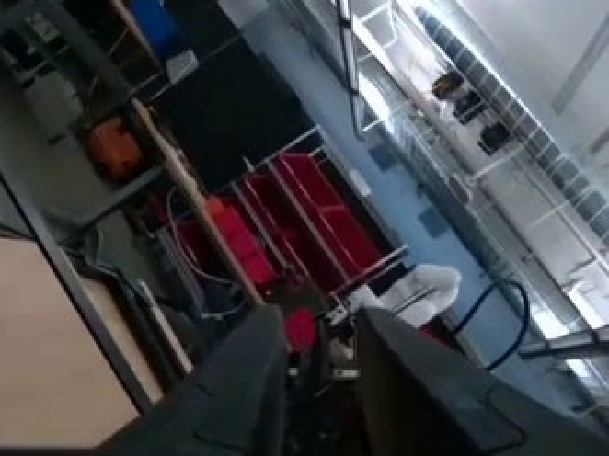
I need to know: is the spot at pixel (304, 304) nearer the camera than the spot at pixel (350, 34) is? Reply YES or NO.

YES

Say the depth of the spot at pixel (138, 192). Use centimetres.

408

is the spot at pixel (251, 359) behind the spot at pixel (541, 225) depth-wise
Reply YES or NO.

NO

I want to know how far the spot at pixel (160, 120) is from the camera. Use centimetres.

381

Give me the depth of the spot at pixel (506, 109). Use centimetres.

389

